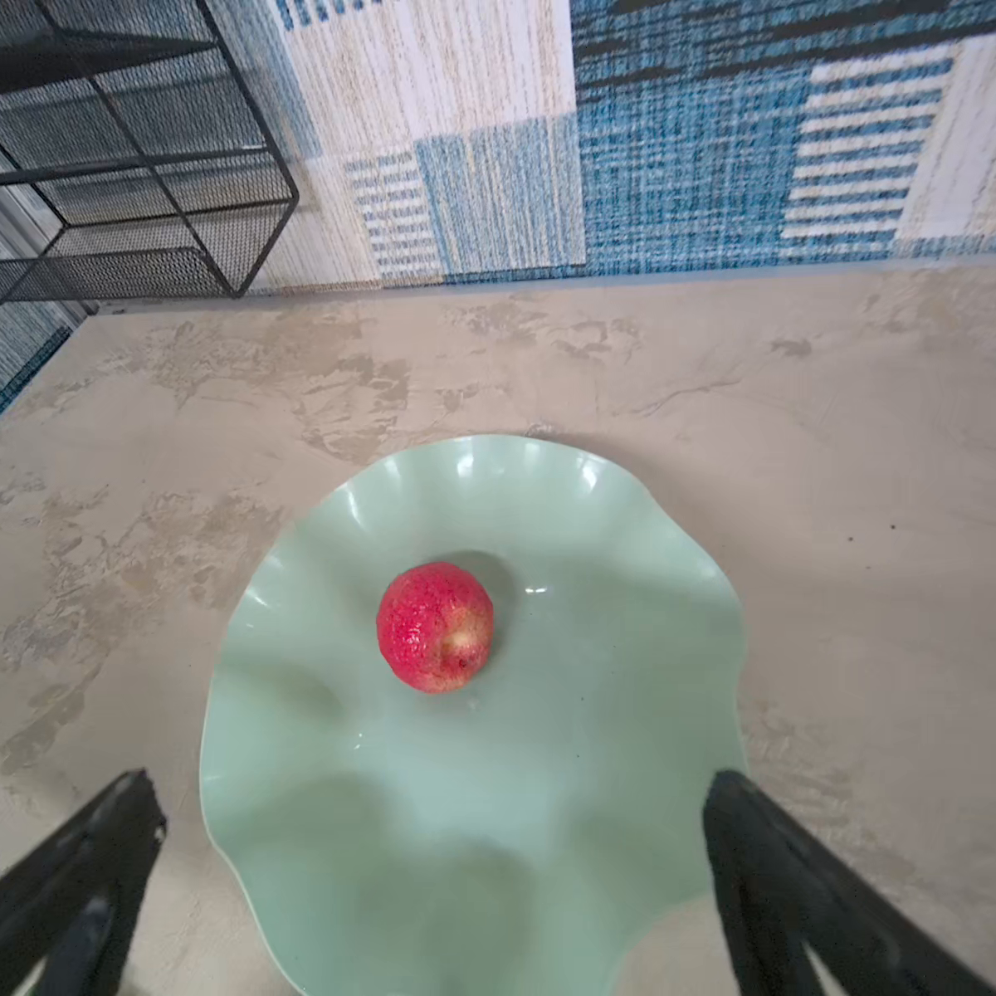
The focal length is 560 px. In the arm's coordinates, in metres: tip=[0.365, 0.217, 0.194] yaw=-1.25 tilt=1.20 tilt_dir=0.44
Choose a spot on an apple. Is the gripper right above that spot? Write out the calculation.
Apple: at (436, 613)
Spot straight below the gripper: (542, 912)
Error right in the picture ≈ -0.032 m
Error up in the picture ≈ 0.107 m
Picture right, in the arm's axes = (cos(yaw), sin(yaw)) = (cos(-1.25), sin(-1.25)) = (0.315, -0.949)
Picture up, in the arm's axes = (-sin(yaw), cos(yaw)) = (0.949, 0.315)
Move = error right * picture right + error up * picture up = -0.032 * (0.315, -0.949) + 0.107 * (0.949, 0.315) = (0.091, 0.064) m
New position = tip + move = (0.365, 0.217) + (0.091, 0.064) = (0.456, 0.281) m
Length of the move = sqrt(0.091^2 + 0.064^2) = 0.111 m
Lined up (within 0.02 m)? 0.111 >= 0.02, so no
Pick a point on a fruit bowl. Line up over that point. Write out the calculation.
Fruit bowl: at (459, 842)
Spot straight below the gripper: (542, 912)
Error right in the picture ≈ -0.036 m
Error up in the picture ≈ 0.028 m
Picture right, in the arm's axes = (cos(yaw), sin(yaw)) = (cos(-1.25), sin(-1.25)) = (0.315, -0.949)
Picture up, in the arm's axes = (-sin(yaw), cos(yaw)) = (0.949, 0.315)
Move = error right * picture right + error up * picture up = -0.036 * (0.315, -0.949) + 0.028 * (0.949, 0.315) = (0.015, 0.043) m
New position = tip + move = (0.365, 0.217) + (0.015, 0.043) = (0.380, 0.260) m
Length of the move = sqrt(0.015^2 + 0.043^2) = 0.046 m
Lined up already (within 0.02 m)? 0.046 >= 0.02, so no
